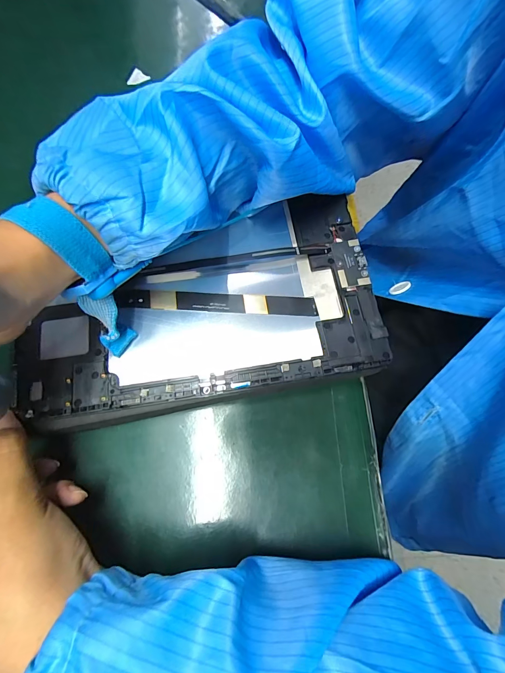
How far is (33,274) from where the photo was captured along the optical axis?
0.14 m

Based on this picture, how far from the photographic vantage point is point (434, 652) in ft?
0.50

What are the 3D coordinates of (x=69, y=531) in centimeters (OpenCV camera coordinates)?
(-9.0, 9.6, 15.7)

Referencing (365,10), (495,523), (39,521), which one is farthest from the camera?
(495,523)

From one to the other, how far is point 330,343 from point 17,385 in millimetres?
199

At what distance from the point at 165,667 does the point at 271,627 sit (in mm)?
45

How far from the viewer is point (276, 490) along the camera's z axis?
0.675 feet

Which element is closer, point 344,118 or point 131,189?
point 131,189

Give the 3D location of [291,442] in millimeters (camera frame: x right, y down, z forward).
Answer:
(26, 72, 217)

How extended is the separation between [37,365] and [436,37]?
29.8cm

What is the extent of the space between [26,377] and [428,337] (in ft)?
1.12

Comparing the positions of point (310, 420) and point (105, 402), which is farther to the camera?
point (310, 420)

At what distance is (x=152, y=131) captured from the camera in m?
0.17

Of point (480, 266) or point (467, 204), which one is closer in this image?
point (467, 204)

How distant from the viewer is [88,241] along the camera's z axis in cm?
15.9

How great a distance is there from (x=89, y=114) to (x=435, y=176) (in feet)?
0.86

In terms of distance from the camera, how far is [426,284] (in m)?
0.29

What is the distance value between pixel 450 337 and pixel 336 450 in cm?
18.1

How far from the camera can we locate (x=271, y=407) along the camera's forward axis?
0.23 metres

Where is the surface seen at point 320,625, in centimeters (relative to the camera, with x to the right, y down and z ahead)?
(3.0, 12.6, 13.9)

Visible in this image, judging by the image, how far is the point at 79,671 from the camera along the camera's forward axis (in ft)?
0.38

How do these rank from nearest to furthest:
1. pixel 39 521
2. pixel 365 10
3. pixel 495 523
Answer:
pixel 39 521
pixel 365 10
pixel 495 523

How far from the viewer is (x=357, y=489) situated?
0.21 meters
